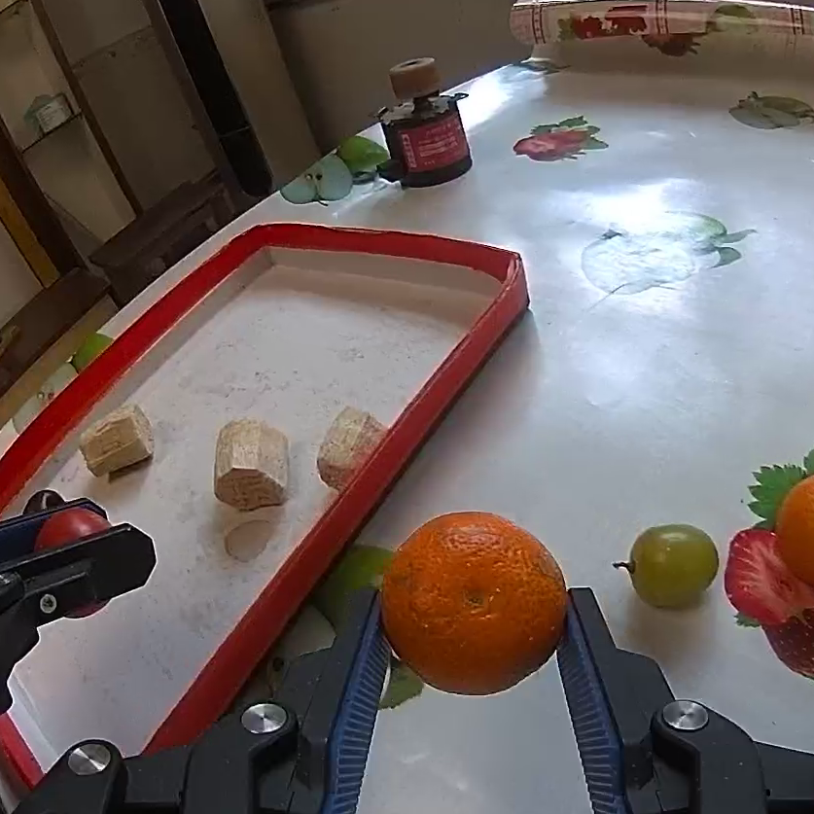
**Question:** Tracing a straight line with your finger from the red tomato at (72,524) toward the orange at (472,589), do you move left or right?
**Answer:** Right

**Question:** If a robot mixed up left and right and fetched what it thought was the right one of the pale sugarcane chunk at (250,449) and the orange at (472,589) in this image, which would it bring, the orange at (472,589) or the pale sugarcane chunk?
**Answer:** The pale sugarcane chunk

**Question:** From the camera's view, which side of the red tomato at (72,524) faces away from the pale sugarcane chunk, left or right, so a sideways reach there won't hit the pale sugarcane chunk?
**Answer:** Left

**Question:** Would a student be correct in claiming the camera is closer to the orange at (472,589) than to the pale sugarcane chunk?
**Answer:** Yes

